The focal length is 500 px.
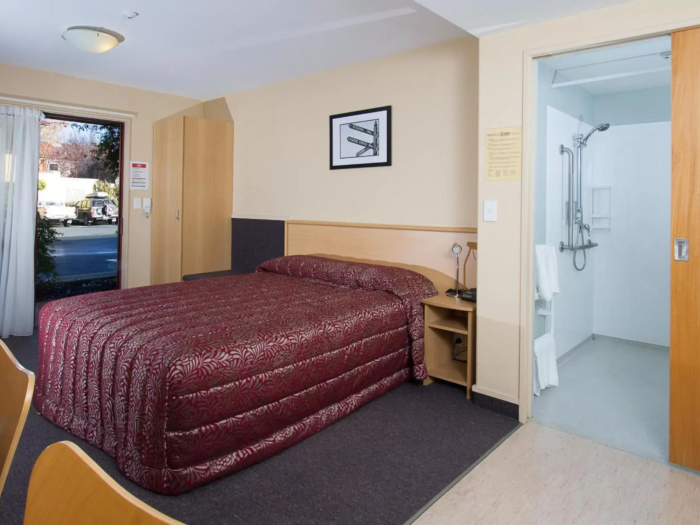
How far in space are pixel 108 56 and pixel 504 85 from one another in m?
3.12

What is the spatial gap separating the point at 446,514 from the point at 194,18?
3135mm

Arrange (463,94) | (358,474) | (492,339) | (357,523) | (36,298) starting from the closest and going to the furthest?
(357,523)
(358,474)
(492,339)
(463,94)
(36,298)

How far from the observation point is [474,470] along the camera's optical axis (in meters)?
2.24

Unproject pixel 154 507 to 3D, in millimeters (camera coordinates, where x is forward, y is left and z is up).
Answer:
(1939, 757, -950)

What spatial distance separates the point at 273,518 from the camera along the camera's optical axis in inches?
73.4

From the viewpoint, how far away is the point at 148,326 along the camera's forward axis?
2319 millimetres

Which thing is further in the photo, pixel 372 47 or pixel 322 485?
pixel 372 47

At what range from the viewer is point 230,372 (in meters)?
2.08

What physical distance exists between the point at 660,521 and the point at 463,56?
2.83 meters

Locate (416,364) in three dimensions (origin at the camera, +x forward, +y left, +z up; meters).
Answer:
(3.17, -0.42, -0.64)

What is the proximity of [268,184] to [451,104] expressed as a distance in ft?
6.86

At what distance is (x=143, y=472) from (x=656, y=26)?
2907 millimetres

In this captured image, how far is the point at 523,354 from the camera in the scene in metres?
2.76

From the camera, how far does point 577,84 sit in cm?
355

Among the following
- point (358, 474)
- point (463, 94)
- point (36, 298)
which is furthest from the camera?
point (36, 298)

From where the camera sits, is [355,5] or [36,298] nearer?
[355,5]

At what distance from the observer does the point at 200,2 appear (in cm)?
296

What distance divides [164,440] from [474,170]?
8.15ft

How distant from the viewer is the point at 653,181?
393 cm

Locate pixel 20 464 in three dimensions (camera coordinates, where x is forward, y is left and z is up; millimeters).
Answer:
(2202, 1454, -890)

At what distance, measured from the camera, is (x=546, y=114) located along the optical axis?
3.08 m

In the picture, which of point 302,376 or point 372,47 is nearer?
point 302,376
